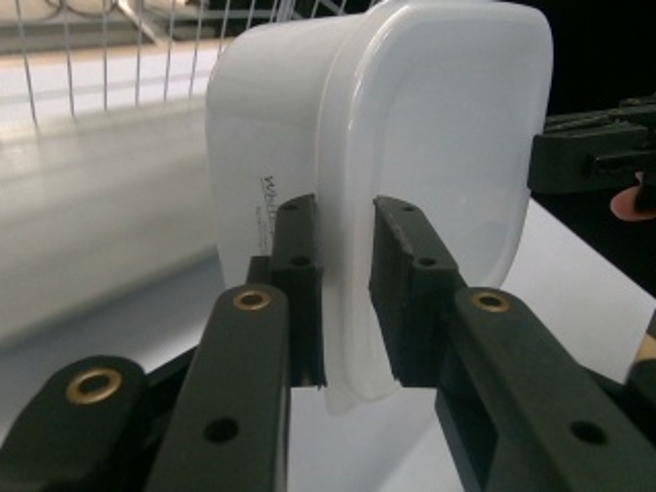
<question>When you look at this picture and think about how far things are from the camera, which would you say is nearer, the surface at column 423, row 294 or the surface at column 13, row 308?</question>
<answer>The surface at column 423, row 294.</answer>
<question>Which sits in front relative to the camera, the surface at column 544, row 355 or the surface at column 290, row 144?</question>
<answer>The surface at column 544, row 355.</answer>
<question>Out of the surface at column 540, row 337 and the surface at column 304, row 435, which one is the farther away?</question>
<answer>The surface at column 304, row 435.</answer>
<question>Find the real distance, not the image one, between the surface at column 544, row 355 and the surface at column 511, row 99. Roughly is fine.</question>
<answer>5 inches.</answer>
